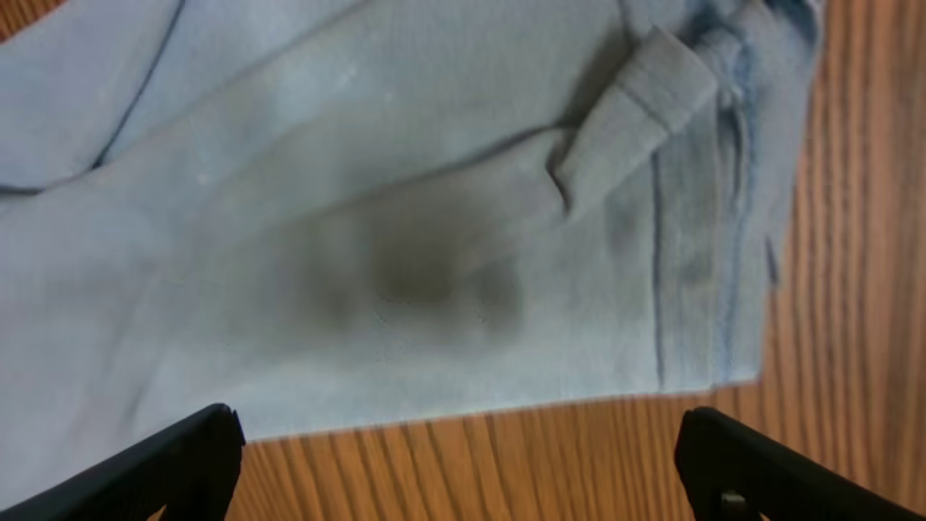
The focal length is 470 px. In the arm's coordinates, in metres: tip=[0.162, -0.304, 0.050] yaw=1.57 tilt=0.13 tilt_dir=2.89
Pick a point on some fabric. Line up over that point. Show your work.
Fabric: at (444, 225)
Going straight down, the gripper lands at: (453, 312)
Error right in the image ≈ -0.003 m
Error up in the image ≈ 0.028 m
Image right, in the arm's axes = (cos(yaw), sin(yaw)) = (cos(1.57), sin(1.57)) = (0.001, 1.000)
Image up, in the arm's axes = (-sin(yaw), cos(yaw)) = (-1.000, 0.001)
Move = error right * image right + error up * image up = -0.003 * (0.001, 1.000) + 0.028 * (-1.000, 0.001) = (-0.028, -0.003) m
New position = tip + move = (0.162, -0.304) + (-0.028, -0.003) = (0.134, -0.307) m
Distance to move = sqrt((-0.028)^2 + (-0.003)^2) = 0.028 m
Already lined up (within 0.02 m)? 0.028 >= 0.02, so no
